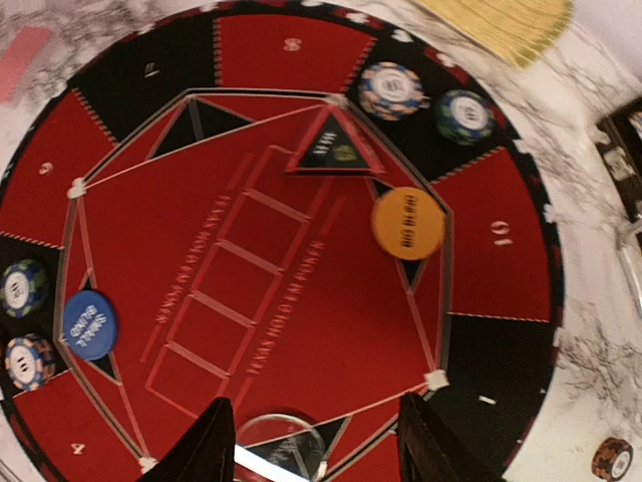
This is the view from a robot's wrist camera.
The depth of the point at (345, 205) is 228 millimeters.
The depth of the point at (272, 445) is 194 millimeters.
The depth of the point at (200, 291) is 213 millimeters.
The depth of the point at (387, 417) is 200 millimeters.
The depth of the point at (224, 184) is 228 millimeters.
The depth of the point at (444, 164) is 236 millimeters.
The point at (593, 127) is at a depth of 254 millimeters.
